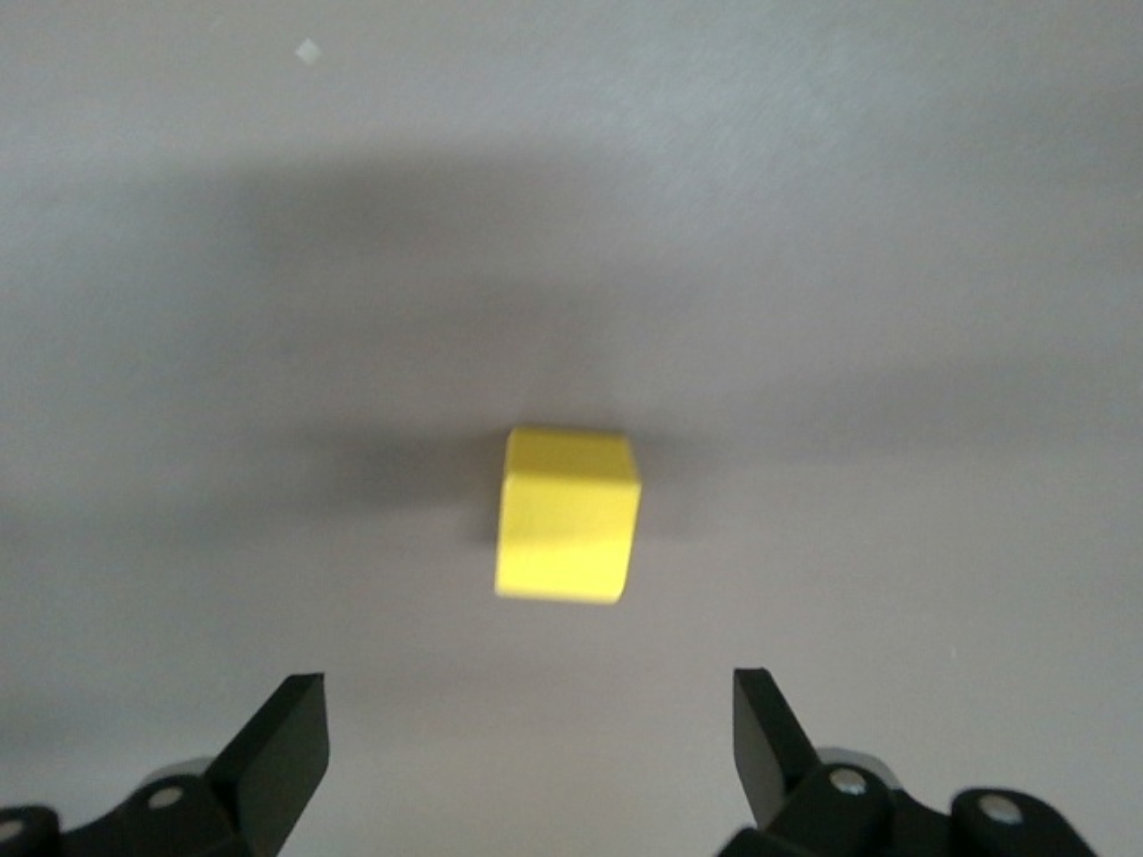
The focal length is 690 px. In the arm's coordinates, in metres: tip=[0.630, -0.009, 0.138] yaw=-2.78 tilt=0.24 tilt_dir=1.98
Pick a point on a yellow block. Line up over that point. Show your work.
Yellow block: at (568, 499)
Spot straight below the gripper: (539, 506)
Offset right in the image ≈ 0.011 m
Offset up in the image ≈ 0.002 m
Image right, in the arm's axes = (cos(yaw), sin(yaw)) = (cos(-2.78), sin(-2.78)) = (-0.935, -0.354)
Image up, in the arm's axes = (-sin(yaw), cos(yaw)) = (0.354, -0.935)
Move = offset right × image right + offset up × image up = 0.011 × (-0.935, -0.354) + 0.002 × (0.354, -0.935) = (-0.010, -0.006) m
Target = tip + move = (0.630, -0.009) + (-0.010, -0.006) = (0.620, -0.015) m
Length of the move = √((-0.010)² + (-0.006)²) = 0.012 m
Already lined up (within 0.02 m)? 0.012 < 0.02, so yes
